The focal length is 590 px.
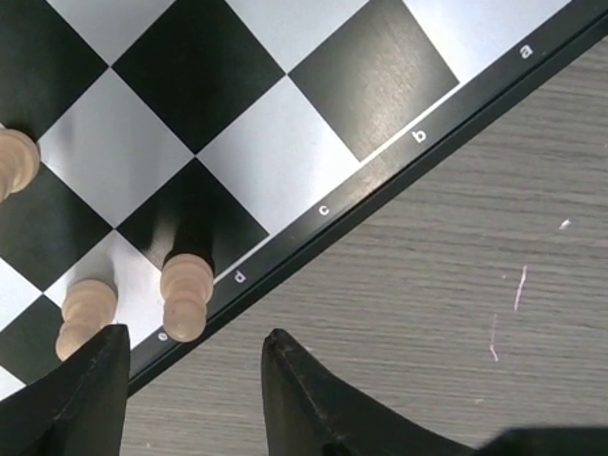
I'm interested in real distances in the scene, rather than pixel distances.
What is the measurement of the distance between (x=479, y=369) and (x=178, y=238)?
124 millimetres

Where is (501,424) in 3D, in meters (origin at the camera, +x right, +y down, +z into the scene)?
(0.075, 0.076, 0.236)

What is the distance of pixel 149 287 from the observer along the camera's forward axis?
6.71 inches

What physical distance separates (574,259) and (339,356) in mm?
82

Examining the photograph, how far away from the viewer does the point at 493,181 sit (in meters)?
0.192

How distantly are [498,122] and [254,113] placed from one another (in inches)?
2.93

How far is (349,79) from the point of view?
0.156 m

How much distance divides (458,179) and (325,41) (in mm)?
65

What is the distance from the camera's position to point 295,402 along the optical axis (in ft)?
0.309

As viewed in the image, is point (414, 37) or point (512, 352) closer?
point (414, 37)

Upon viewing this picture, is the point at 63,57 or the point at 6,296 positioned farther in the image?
the point at 6,296

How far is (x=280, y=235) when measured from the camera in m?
0.170

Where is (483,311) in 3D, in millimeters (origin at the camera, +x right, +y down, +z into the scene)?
(60, 29, 212)

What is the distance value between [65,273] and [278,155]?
0.233 ft

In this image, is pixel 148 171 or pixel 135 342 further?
pixel 135 342

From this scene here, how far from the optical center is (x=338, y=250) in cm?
19.4

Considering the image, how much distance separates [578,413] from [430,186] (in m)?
0.117

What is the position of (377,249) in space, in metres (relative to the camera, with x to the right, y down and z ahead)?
(0.023, 0.007, 0.196)

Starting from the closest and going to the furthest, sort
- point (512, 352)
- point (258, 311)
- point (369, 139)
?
1. point (369, 139)
2. point (258, 311)
3. point (512, 352)

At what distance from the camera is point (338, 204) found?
0.169m

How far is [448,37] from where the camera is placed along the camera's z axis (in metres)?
0.155

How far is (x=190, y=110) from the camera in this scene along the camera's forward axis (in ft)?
0.498

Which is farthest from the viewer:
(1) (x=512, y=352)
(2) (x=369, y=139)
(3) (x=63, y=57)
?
(1) (x=512, y=352)
